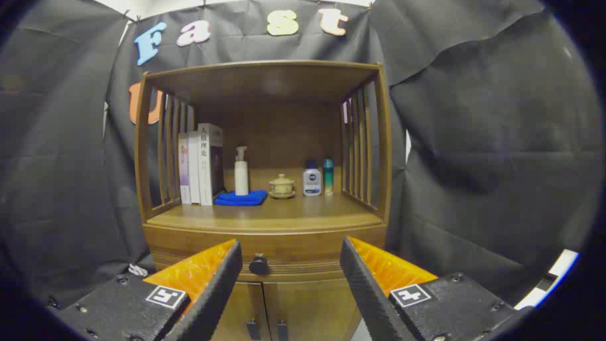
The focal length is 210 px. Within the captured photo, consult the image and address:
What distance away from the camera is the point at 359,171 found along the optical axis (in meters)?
0.598

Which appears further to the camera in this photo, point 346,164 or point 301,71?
point 346,164

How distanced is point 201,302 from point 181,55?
138.7 centimetres

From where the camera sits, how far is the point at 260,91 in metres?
0.573

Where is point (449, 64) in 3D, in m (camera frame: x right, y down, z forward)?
(0.587, -0.456, 0.577)

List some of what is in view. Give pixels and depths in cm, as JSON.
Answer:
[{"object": "countertop", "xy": [287, 215], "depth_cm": 51.0}]

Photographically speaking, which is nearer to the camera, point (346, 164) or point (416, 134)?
point (346, 164)

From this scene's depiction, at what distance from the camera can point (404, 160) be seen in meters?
1.058

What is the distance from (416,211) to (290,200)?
67.4cm

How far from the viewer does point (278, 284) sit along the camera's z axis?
1.321ft

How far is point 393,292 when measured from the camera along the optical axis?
71mm

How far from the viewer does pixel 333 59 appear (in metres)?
1.080

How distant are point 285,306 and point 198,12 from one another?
1.827 meters

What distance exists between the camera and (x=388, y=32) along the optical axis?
907 millimetres

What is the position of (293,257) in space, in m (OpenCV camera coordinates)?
(-0.018, 0.209, 0.410)

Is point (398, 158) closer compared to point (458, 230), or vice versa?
point (458, 230)

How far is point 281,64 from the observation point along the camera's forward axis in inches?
15.47

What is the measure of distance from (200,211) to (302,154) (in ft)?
1.334
